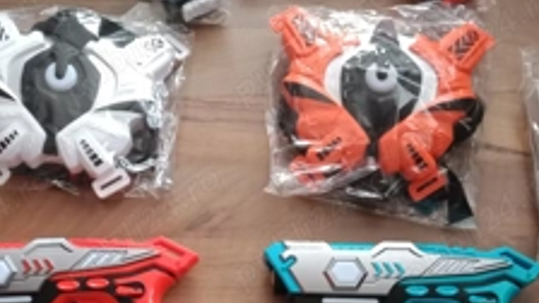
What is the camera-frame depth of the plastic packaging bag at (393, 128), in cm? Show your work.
Edge pixels: (428, 2), (428, 223)
Actual span across the view ≈ 18.0 cm
Apparent span = 223 − 2 = 221 px
Focal length ≈ 780 px
Distance = focal length × actual span ÷ apparent span = 780 × 18.0 ÷ 221 = 63.5 cm
